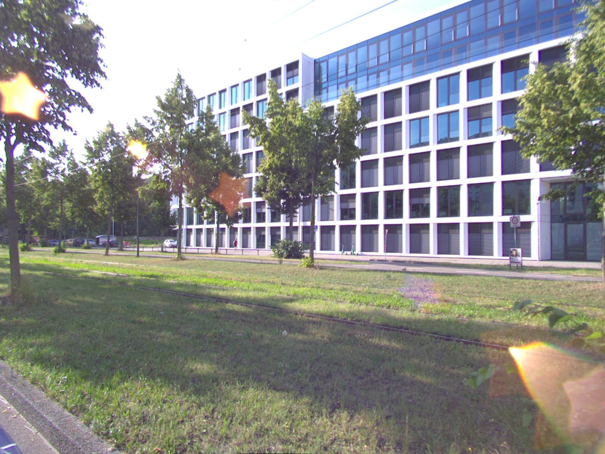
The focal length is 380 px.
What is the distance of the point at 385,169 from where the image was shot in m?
40.0

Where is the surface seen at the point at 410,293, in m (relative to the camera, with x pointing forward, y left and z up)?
(9.76, -2.72, -1.64)

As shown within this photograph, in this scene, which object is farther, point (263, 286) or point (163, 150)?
point (163, 150)

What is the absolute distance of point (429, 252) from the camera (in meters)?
37.3

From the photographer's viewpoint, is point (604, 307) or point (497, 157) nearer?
point (604, 307)

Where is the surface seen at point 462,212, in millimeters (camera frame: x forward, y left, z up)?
(35343, -14469, 1303)

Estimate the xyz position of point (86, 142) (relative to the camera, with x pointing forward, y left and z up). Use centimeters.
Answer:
(2773, 1652, 629)

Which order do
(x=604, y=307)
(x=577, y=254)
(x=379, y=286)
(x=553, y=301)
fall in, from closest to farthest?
(x=604, y=307), (x=553, y=301), (x=379, y=286), (x=577, y=254)

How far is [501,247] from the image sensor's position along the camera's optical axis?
1315 inches

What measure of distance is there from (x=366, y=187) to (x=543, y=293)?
3206cm

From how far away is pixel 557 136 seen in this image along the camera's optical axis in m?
10.6

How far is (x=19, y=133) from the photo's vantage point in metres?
6.75

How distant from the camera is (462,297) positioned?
9.26 metres

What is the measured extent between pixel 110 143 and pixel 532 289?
29063 millimetres

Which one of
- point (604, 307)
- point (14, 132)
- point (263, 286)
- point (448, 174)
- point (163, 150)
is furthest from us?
point (448, 174)

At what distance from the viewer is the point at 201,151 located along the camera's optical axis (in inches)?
859

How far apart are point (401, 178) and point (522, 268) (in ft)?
61.5

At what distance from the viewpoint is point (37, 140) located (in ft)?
22.3

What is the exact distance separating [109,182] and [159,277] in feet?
63.3

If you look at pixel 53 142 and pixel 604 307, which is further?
pixel 604 307

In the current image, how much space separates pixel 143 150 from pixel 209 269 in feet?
31.0

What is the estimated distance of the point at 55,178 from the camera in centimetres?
3339

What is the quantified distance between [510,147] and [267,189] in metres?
20.9
